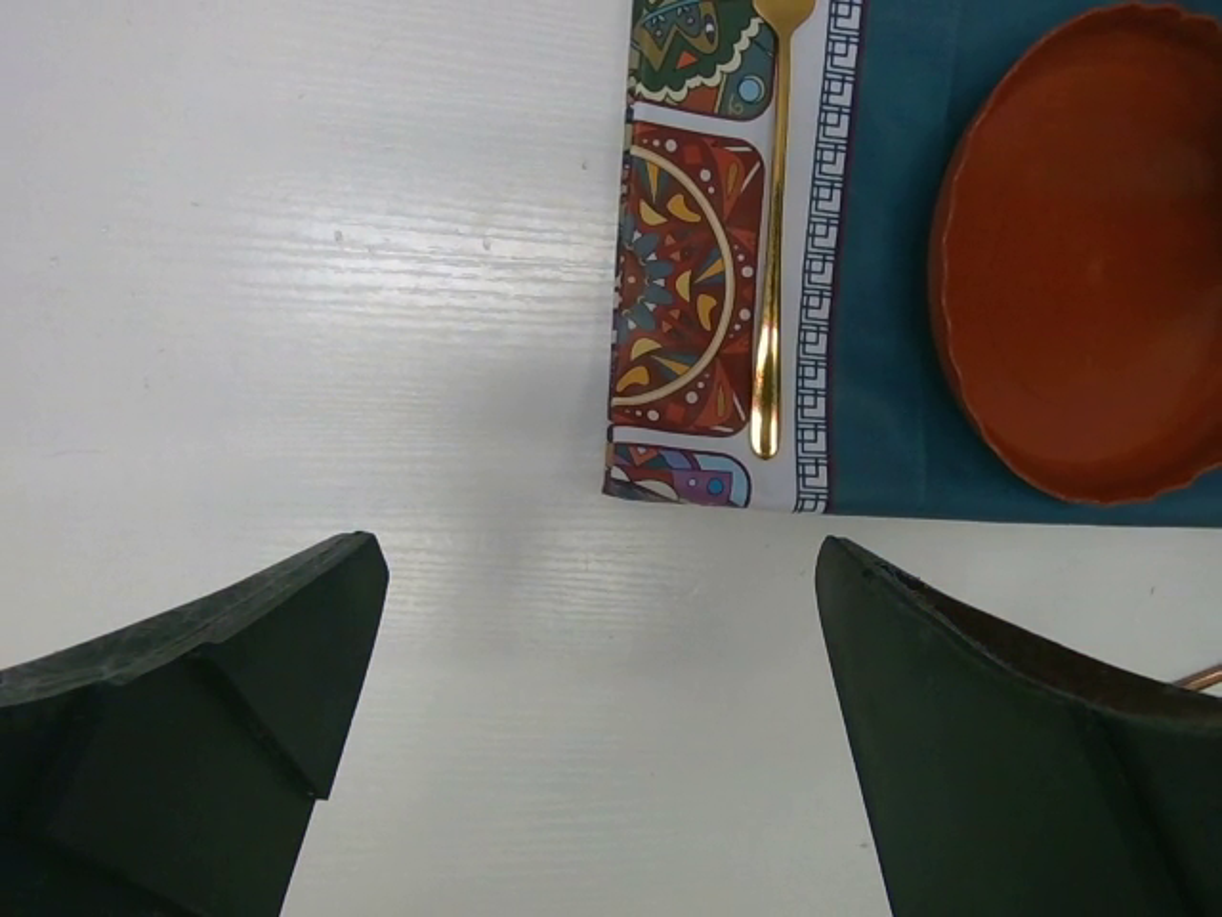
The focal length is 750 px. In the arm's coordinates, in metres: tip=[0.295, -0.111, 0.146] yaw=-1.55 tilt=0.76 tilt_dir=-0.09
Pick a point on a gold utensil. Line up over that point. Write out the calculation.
Gold utensil: at (766, 383)
Where the gripper would land: (572, 458)
Error right in the picture: about 0.072 m
Error up in the picture: about 0.030 m
Picture right, in the arm's axes = (cos(yaw), sin(yaw)) = (cos(-1.55), sin(-1.55)) = (0.021, -1.000)
Picture up, in the arm's axes = (-sin(yaw), cos(yaw)) = (1.000, 0.021)
Move = error right * picture right + error up * picture up = 0.072 * (0.021, -1.000) + 0.030 * (1.000, 0.021) = (0.032, -0.071) m
Goal = tip + move = (0.295, -0.111) + (0.032, -0.071) = (0.327, -0.182) m
Length of the move = sqrt(0.032^2 + (-0.071)^2) = 0.078 m
Lined up already (within 0.02 m)? 0.078 >= 0.02, so no
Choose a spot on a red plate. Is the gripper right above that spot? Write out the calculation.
Red plate: at (1075, 258)
Where the gripper would land: (572, 458)
Error right in the picture: about 0.195 m
Error up in the picture: about 0.078 m
Picture right, in the arm's axes = (cos(yaw), sin(yaw)) = (cos(-1.55), sin(-1.55)) = (0.021, -1.000)
Picture up, in the arm's axes = (-sin(yaw), cos(yaw)) = (1.000, 0.021)
Move = error right * picture right + error up * picture up = 0.195 * (0.021, -1.000) + 0.078 * (1.000, 0.021) = (0.082, -0.193) m
Goal = tip + move = (0.295, -0.111) + (0.082, -0.193) = (0.377, -0.304) m
Length of the move = sqrt(0.082^2 + (-0.193)^2) = 0.210 m
Lined up (within 0.02 m)? 0.210 >= 0.02, so no
